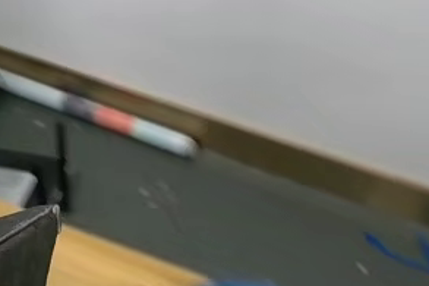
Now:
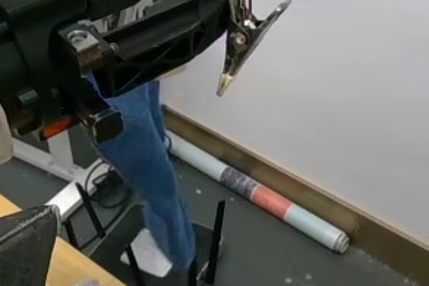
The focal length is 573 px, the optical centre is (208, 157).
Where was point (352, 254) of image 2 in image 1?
[202, 157]
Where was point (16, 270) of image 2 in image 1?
on the gripper
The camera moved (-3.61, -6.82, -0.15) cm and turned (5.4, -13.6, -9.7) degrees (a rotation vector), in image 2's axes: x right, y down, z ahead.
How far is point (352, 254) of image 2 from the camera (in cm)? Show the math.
Same point in image 1: (202, 157)
Lens distortion: small
With the camera's turn undone = (202, 157) rotated by (-5.4, 13.6, 9.7) degrees = (335, 223)
Parallax in y = 223 - 254 = -31 px
Pixels from centre = 223 - 157 = 66 px
Depth = (focal length × move down - pixels from centre × move ahead) / parallax = (573 × (-6.82) - 66 × (-0.15)) / (-31) = (-3907.86 - (-9.9)) / (-31) = -3897.96 / (-31) = 125.7 cm
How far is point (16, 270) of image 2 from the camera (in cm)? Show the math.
Same point in image 1: it moves with the camera, so can't triangulate
Depth ≈ 8.5 cm
